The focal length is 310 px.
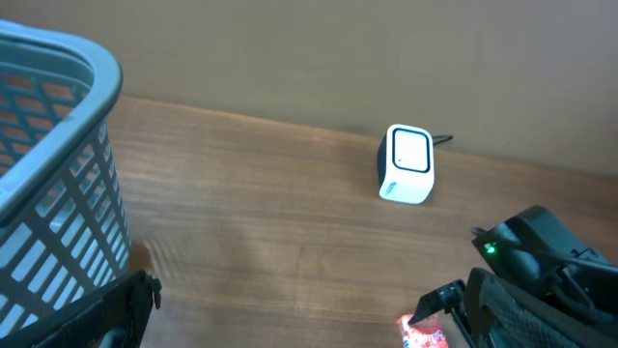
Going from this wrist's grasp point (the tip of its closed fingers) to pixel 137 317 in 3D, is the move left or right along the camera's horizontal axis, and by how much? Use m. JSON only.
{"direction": "left", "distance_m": 0.048}

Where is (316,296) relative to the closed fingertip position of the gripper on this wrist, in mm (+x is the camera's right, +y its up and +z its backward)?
(10, -137, -345)

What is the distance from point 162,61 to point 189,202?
0.284m

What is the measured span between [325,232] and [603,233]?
1.910ft

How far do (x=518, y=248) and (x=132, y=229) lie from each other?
0.475 metres

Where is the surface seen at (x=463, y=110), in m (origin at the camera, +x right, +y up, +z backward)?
(0.317, 0.133, -0.643)

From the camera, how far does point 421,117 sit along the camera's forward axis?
66.1 centimetres

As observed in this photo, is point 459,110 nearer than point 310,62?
No

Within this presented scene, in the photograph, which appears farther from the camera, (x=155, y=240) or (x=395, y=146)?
(x=395, y=146)

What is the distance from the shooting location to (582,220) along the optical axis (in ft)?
2.096

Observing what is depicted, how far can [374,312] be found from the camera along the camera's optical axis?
440mm

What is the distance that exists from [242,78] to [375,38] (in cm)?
25.7

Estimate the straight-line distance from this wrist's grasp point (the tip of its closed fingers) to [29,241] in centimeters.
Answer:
21.0

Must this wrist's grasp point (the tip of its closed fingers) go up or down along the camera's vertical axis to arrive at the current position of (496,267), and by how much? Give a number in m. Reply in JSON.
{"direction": "down", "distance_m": 0.050}

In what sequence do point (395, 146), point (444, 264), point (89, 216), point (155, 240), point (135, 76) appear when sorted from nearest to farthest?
point (89, 216), point (155, 240), point (444, 264), point (395, 146), point (135, 76)

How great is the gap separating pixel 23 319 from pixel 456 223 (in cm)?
58.7

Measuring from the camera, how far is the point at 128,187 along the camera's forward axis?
0.497m

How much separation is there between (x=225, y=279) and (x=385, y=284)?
0.771 ft

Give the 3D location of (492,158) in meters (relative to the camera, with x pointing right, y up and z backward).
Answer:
(0.423, 0.039, -0.718)

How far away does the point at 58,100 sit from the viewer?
0.939ft

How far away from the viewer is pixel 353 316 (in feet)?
1.417

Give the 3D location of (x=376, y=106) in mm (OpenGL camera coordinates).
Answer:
(137, 141, -647)

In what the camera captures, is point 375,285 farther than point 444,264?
No

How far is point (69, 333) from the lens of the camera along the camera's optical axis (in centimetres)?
6.4

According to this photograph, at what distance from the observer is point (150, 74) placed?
0.607 m

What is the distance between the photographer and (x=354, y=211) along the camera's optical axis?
21.55 inches

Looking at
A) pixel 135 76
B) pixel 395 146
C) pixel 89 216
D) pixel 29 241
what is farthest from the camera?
pixel 135 76
